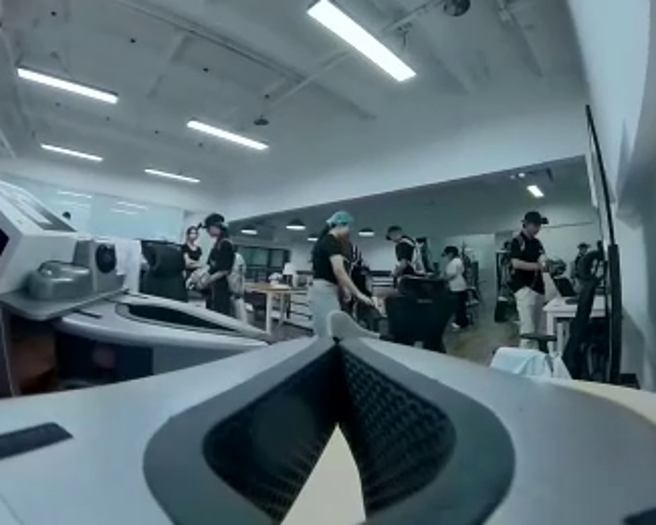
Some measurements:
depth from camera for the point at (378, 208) approximately 5.917 m
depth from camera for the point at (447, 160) approximately 3.448 m
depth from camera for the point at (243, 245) approximately 5.733 m
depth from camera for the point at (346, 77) approximately 3.351 m
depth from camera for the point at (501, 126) approximately 2.918 m
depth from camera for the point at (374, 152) approximately 4.250 m
